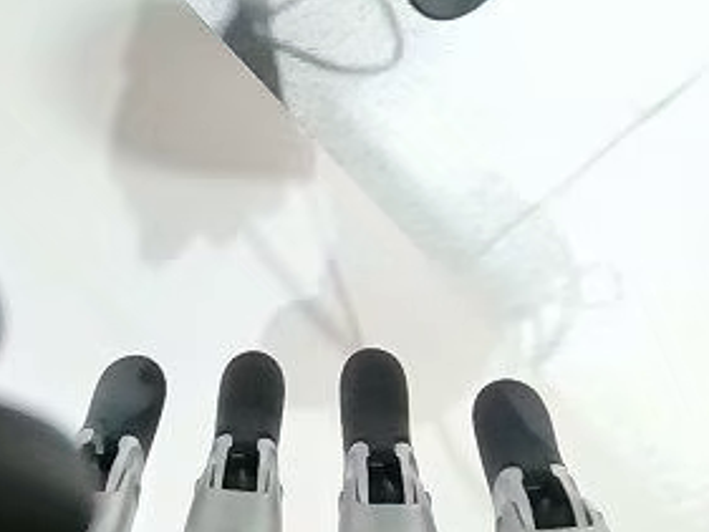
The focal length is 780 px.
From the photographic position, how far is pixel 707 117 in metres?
0.562

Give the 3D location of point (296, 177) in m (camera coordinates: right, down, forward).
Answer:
(-0.035, -0.051, 0.464)

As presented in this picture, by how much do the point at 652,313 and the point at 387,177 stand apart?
0.705 ft

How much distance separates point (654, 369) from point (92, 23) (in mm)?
463

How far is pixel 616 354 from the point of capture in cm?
62.1

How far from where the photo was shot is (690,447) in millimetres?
640

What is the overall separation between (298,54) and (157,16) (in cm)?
13.6

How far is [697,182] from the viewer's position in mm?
575

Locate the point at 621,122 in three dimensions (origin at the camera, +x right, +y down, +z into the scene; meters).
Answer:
(0.173, -0.093, 0.567)

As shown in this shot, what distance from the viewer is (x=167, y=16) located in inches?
17.96

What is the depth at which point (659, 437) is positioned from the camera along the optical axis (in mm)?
640

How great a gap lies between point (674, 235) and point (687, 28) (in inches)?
5.26

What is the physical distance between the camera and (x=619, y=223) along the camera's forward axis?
1.928 ft

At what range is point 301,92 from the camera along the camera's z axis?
1.881 feet

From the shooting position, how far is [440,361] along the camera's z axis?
1.581 feet

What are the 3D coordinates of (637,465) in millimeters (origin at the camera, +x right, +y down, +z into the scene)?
(217, 158, 646)

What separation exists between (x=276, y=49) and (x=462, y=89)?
0.429 ft

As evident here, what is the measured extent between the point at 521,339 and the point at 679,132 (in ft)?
0.575
